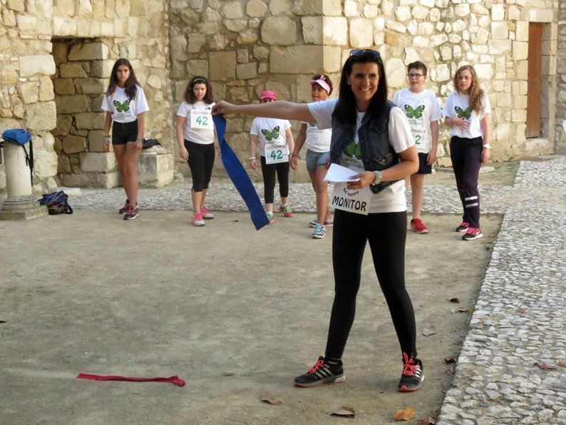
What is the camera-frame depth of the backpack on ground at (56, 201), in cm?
874.2
